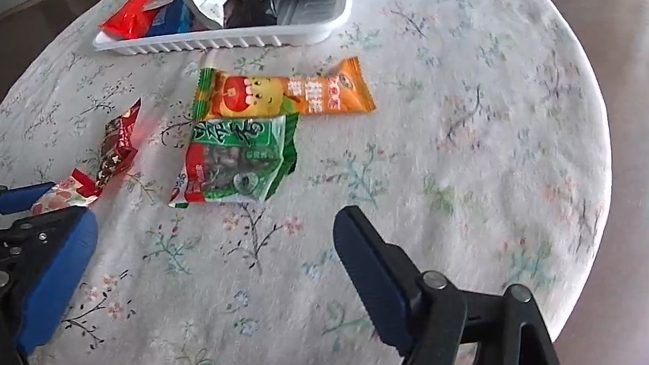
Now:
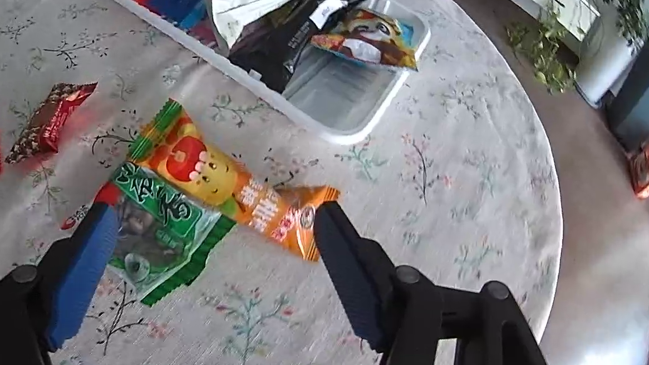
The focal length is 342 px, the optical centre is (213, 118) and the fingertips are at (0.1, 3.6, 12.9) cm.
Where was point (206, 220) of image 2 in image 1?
[277, 124]
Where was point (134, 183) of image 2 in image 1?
[209, 132]
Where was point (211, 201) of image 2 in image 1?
[272, 112]
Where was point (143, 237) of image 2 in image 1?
[239, 166]
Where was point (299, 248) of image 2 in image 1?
[357, 105]
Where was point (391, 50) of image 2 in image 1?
out of view
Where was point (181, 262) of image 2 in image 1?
[278, 163]
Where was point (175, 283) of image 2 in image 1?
[282, 175]
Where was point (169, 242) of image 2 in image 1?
[260, 155]
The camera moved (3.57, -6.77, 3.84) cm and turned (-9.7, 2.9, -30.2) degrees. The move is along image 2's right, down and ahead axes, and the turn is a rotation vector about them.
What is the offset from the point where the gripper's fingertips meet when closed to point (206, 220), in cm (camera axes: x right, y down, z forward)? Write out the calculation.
In image 1: (277, 124)
Lens distortion: small
Corrected for the turn = (277, 124) rotated by (9.7, -2.9, 30.2) degrees = (263, 96)
Shift in y = 96 - 220 = -124 px
Pixels from centre = 96 - 118 = -22 px
Depth = (focal length * move down - pixels from centre * move ahead) / shift = (342 * (-6.77) - (-22) * 3.84) / (-124) = (-2315.34 - (-84.48)) / (-124) = -2230.86 / (-124) = 18.0 cm
Right of the camera ≈ -0.4 cm
Down from the camera ≈ 5.6 cm
Offset = (right, down, depth) - fingertips = (-0.4, 5.6, 18.0) - (0.1, 3.6, 12.9) = (-0.5, 2.0, 5.1) cm
Between the fingers? no
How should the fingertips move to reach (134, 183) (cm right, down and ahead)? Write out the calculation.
In image 1: (209, 132)
Lens distortion: small
Corrected for the turn = (209, 132) rotated by (9.7, -2.9, 30.2) degrees = (201, 68)
Shift in y = 68 - 183 = -115 px
Pixels from centre = 68 - 118 = -50 px
Depth = (focal length * move down - pixels from centre * move ahead) / shift = (342 * (-6.77) - (-50) * 3.84) / (-115) = (-2315.34 - (-192)) / (-115) = -2123.34 / (-115) = 18.5 cm
Right of the camera ≈ -4.4 cm
Down from the camera ≈ 3.6 cm
Offset = (right, down, depth) - fingertips = (-4.4, 3.6, 18.5) - (0.1, 3.6, 12.9) = (-4.5, 0.0, 5.6) cm
Between the fingers? no
